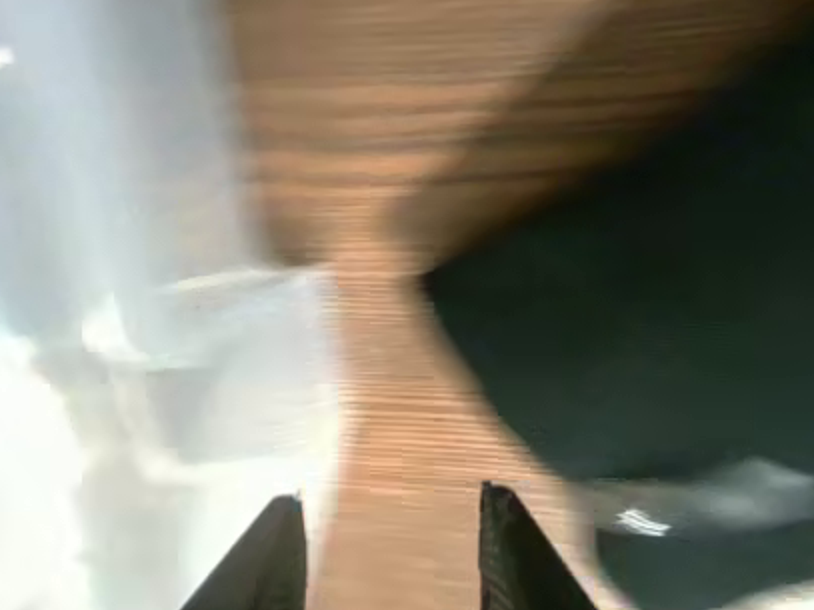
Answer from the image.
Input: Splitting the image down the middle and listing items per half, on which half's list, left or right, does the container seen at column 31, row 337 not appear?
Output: Right
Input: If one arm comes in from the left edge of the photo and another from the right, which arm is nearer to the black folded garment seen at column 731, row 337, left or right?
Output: Right
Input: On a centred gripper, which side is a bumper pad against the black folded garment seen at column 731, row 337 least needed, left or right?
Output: Left
